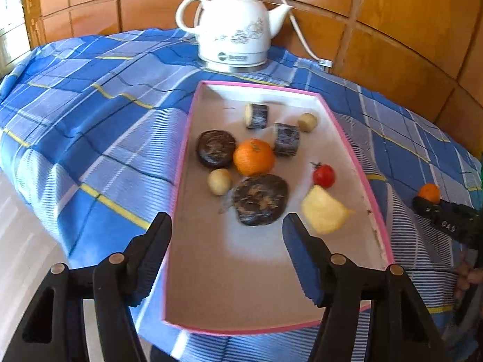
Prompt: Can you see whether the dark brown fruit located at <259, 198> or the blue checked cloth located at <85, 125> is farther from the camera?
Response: The blue checked cloth is deeper.

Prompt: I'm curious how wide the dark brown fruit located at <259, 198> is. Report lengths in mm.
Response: My estimate is 46 millimeters.

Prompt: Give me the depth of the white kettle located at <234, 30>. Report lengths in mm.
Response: I'd say 342 millimeters.

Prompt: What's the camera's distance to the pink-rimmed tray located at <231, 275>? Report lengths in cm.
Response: Estimated at 14.9 centimeters.

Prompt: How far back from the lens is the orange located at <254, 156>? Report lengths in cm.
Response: Around 19.7 centimeters.

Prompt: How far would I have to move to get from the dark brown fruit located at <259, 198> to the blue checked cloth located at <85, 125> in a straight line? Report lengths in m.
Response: It comes to 0.236 meters.

